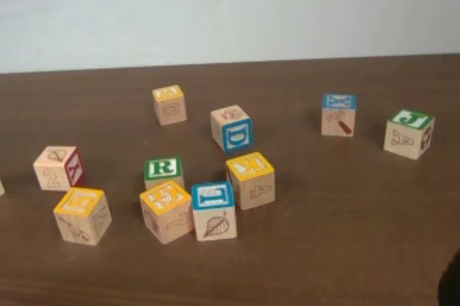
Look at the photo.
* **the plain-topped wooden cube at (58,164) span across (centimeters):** 4.3
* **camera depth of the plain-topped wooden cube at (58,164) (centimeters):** 40.1
